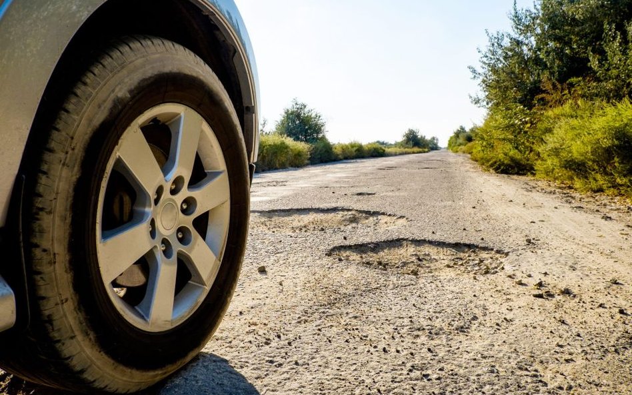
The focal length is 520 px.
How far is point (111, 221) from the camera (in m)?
1.160
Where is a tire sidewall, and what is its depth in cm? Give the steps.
Position in the image: (81, 224)
Edge pixels: (121, 379), (159, 54)
Span in the image = sqrt((159 - 121)**2 + (379 - 54)**2) = 327 px
Real span ~ 66.4 cm
Distance = focal length * real span / span in the image = 520 * 66.4 / 327 = 105.6 cm
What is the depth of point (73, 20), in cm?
96.8
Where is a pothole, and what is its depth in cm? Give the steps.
Position in the image: (422, 256)
Edge pixels: (329, 252), (503, 260)
Span in the image = sqrt((503 - 329)**2 + (260 - 252)**2) = 174 px
Real span ~ 82.0 cm
Distance = focal length * real span / span in the image = 520 * 82.0 / 174 = 245.1 cm
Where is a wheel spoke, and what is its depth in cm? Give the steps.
Position in the image: (160, 291)
Edge pixels: (156, 327), (164, 256)
Span in the image = sqrt((164 - 156)**2 + (327 - 256)**2) = 71 px
Real span ~ 16.2 cm
Distance = focal length * real span / span in the image = 520 * 16.2 / 71 = 118.6 cm
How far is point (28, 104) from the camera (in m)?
0.901
